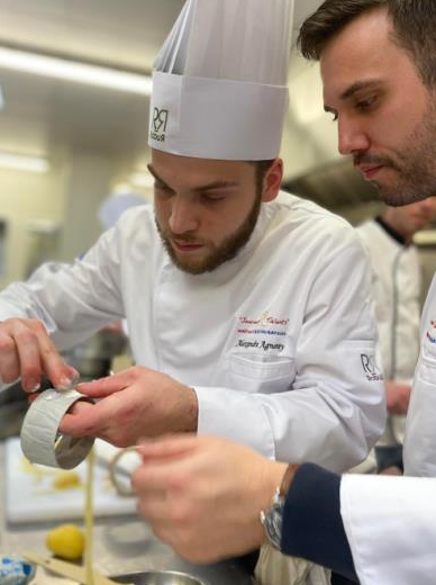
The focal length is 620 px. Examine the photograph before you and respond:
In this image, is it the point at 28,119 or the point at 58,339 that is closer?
the point at 58,339

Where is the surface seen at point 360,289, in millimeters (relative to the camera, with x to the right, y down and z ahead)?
(243, -5, 1047)

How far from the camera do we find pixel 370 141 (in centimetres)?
85

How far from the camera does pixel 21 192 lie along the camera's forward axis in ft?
25.4

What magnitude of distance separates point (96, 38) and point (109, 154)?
1.69 metres

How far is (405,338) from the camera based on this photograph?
1901 mm

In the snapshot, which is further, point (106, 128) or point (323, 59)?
point (106, 128)

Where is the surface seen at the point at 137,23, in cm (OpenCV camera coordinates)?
(-21, -71, 161)

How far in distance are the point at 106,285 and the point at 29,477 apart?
593mm

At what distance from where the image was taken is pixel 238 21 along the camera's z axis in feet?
3.12

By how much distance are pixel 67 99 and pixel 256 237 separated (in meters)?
3.16

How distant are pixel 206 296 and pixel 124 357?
0.72 ft

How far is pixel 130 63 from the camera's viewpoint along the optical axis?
6.70ft

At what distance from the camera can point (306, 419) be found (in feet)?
2.95

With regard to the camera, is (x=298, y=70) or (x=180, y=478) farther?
(x=298, y=70)

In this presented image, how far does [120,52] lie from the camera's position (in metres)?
2.11

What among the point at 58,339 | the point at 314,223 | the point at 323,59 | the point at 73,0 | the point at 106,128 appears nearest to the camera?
the point at 323,59

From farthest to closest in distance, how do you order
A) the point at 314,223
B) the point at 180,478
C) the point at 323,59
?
the point at 314,223
the point at 323,59
the point at 180,478

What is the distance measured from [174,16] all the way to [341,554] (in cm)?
91

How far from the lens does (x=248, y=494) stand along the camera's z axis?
1.93ft

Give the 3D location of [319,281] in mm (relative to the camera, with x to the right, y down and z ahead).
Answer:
(173, -18, 1042)

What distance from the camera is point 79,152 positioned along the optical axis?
4.94m
